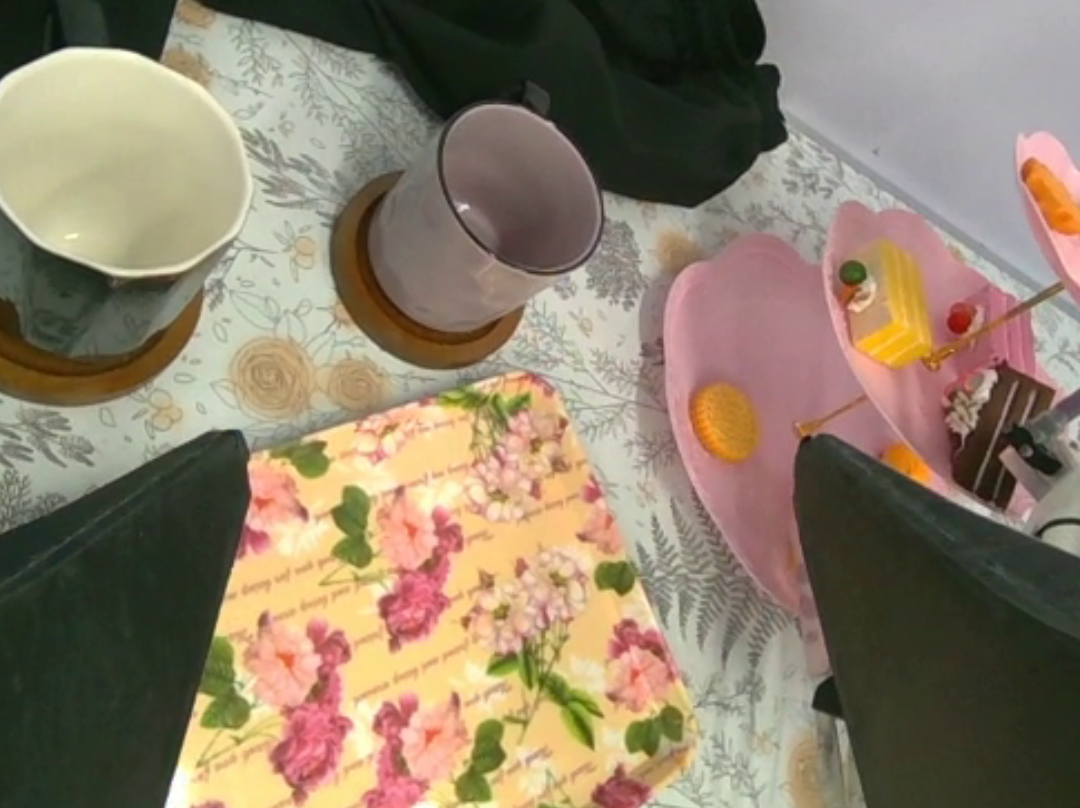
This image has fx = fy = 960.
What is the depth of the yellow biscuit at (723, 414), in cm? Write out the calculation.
True span ≈ 4.7 cm
Endpoints: (723, 383), (723, 459)
Apparent span = 459 − 383 = 76 px
Distance from the camera = focal length × true span ÷ apparent span = 960 × 4.7 ÷ 76 = 59.4 cm
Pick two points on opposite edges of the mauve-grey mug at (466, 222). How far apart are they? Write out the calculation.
True span ≈ 11.4 cm
Endpoints: (377, 275), (580, 155)
Apparent span = √((580 − 377)² + (275 − 155)²) = 236 px
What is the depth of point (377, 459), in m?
0.448
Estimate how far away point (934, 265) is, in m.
0.559
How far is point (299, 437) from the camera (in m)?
0.433
